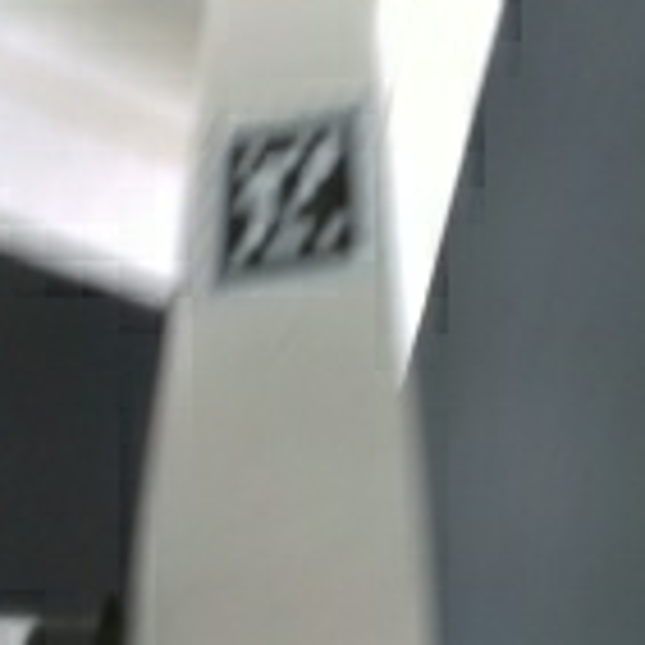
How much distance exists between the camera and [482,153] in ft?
0.703

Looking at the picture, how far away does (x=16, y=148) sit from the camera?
0.174 m

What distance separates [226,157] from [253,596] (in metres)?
0.050

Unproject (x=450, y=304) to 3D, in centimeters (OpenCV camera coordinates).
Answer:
(4.1, -0.3, 23.0)

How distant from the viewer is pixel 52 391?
0.225 meters

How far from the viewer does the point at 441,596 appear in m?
0.269

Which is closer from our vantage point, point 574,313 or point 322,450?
point 322,450

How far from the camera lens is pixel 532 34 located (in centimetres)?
20.4

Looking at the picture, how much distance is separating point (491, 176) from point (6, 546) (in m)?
0.167

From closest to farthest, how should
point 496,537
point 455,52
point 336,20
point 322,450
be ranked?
point 322,450 → point 336,20 → point 455,52 → point 496,537

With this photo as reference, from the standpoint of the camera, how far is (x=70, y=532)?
242 millimetres

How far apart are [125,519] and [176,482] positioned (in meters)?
0.153

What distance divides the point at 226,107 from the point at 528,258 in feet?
0.423

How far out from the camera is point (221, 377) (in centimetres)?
10.3

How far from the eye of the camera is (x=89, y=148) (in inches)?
6.90

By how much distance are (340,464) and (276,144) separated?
0.135 feet

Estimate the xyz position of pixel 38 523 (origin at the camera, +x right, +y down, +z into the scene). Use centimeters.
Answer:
(-9.0, 3.6, 24.0)

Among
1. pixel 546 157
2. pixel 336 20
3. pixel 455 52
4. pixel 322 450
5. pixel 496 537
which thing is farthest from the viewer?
pixel 496 537

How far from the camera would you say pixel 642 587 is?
0.280m

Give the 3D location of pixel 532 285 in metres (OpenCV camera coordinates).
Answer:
(0.069, -0.007, 0.231)

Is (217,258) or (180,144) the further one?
(180,144)

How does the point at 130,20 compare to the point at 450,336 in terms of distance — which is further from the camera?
the point at 450,336

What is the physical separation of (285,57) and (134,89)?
2.15 inches
